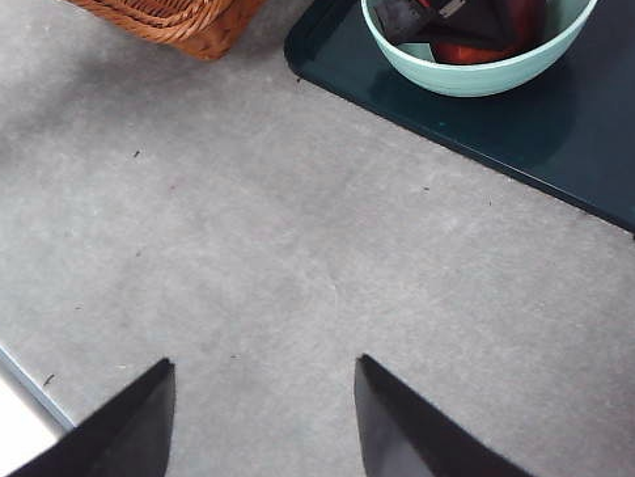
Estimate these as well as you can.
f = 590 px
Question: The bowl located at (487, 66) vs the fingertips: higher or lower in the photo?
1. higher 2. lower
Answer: 1

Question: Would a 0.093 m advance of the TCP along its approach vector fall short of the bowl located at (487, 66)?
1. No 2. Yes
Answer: 2

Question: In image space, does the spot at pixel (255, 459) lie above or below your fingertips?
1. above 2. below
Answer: 2

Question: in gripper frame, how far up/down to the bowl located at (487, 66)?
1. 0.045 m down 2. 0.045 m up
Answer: 2

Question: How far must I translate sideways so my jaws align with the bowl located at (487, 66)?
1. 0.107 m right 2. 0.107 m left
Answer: 1

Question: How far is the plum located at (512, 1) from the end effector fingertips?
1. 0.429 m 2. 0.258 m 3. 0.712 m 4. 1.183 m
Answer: 2

